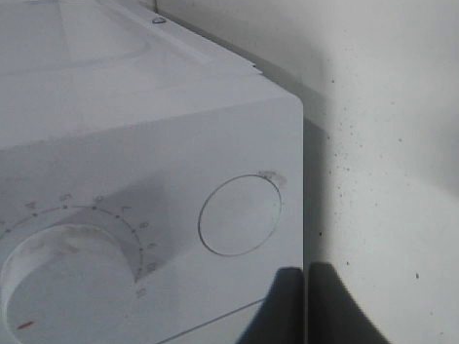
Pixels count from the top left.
> Measure the width of the round door button @ (239, 213) from the image. (Unit: cm) Roughly is fine.
3 cm
> Depth reading at the round door button @ (239, 213) in cm? Roughly is fine.
18 cm
